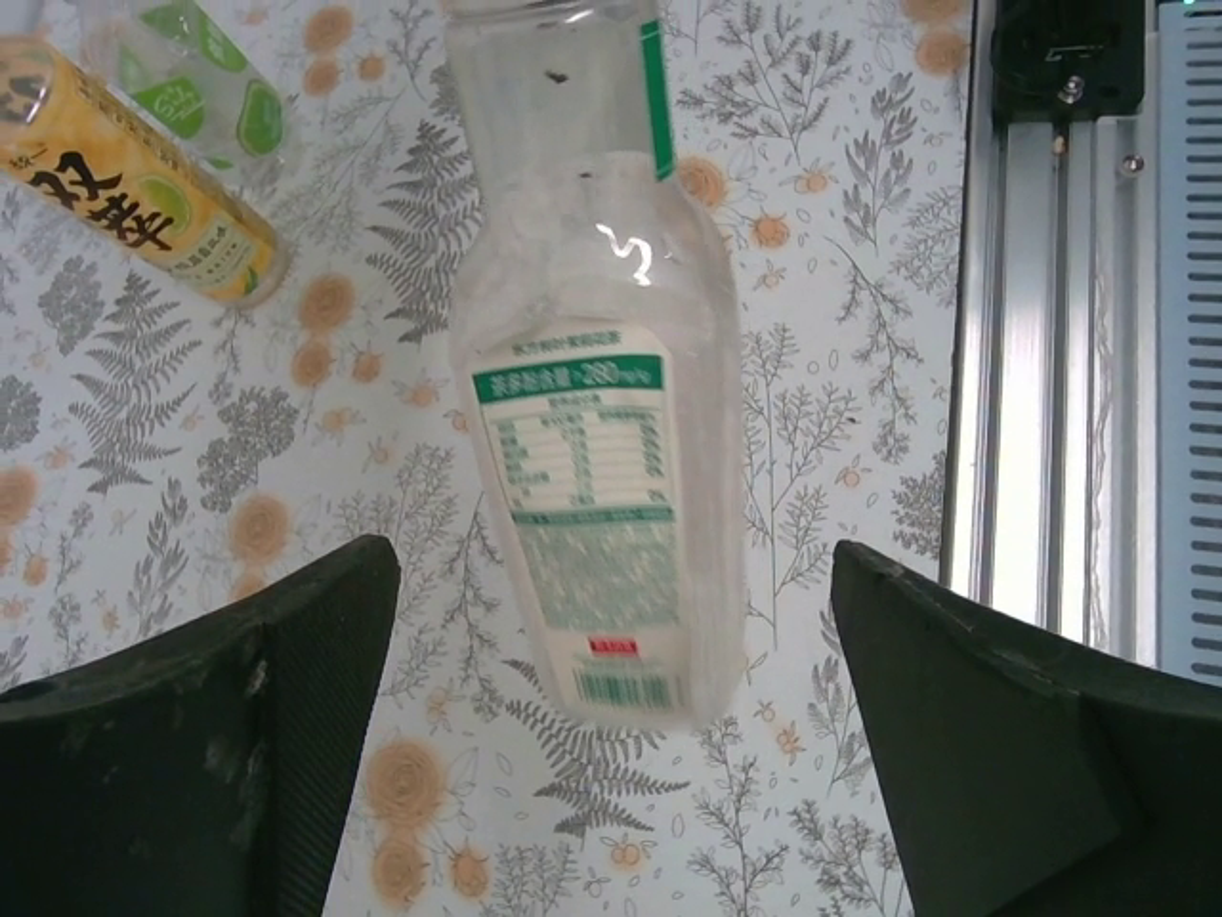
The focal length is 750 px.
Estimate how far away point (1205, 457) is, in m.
0.346
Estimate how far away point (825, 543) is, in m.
0.374
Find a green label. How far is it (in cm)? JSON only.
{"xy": [260, 125], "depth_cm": 46.8}
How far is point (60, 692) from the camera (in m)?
0.070
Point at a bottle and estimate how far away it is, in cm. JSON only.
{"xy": [73, 144], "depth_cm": 34.2}
